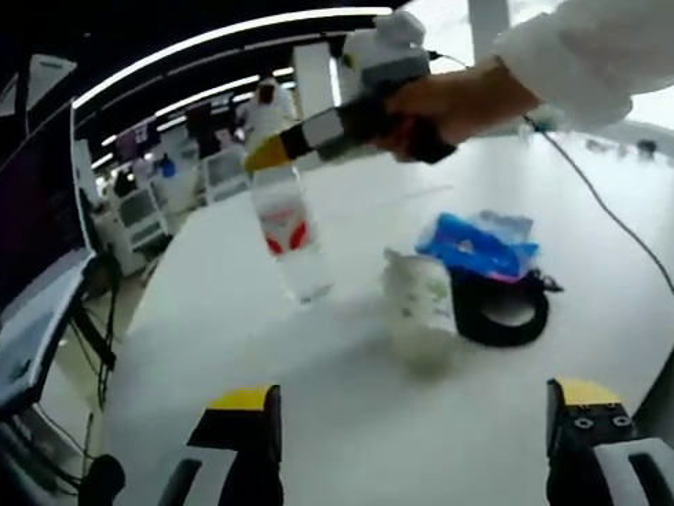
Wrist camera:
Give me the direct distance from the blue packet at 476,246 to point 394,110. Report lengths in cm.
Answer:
19.1 cm
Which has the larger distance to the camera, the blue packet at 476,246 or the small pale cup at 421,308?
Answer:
the blue packet
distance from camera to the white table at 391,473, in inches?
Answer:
6.3 in
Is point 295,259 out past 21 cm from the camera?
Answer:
yes
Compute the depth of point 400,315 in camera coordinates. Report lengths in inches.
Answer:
9.1 in
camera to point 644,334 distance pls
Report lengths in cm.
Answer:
16.0 cm
